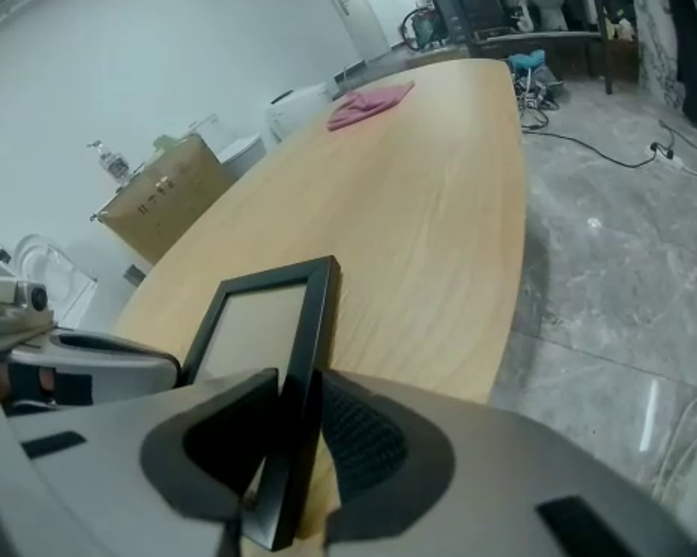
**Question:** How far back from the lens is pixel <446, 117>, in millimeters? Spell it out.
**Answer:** two hundred thirty-five millimetres

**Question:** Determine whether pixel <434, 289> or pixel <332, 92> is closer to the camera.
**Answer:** pixel <434, 289>

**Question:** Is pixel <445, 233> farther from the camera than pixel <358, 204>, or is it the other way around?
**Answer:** pixel <358, 204>

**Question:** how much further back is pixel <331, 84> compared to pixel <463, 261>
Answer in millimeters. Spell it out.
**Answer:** two thousand twenty-five millimetres

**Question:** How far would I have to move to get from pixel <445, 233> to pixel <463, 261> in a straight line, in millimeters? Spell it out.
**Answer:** twenty-five millimetres

